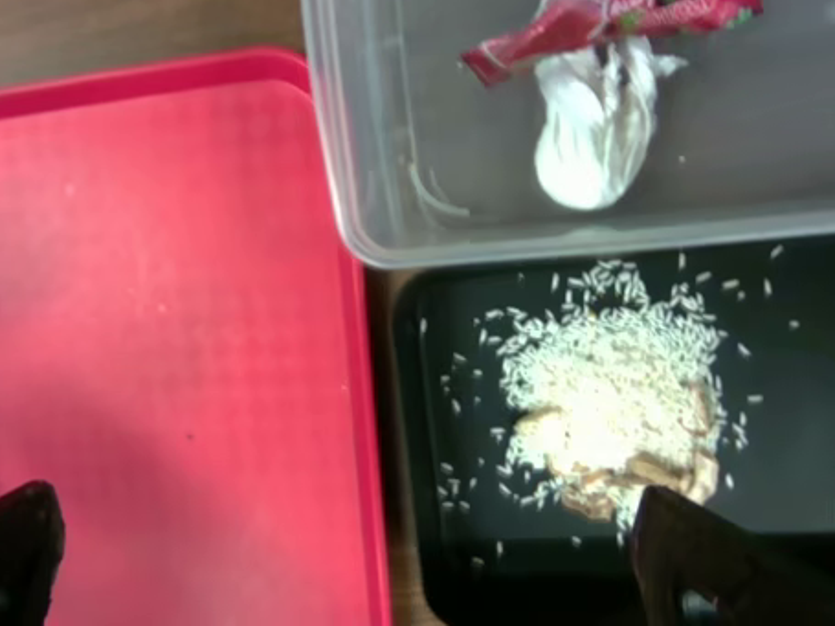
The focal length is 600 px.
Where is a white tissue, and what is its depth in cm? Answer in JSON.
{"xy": [599, 100], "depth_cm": 26.1}
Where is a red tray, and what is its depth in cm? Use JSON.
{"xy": [129, 294], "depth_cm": 35.4}
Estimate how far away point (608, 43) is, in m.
0.27
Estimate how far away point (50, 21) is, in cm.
34.8
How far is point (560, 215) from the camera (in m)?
0.30
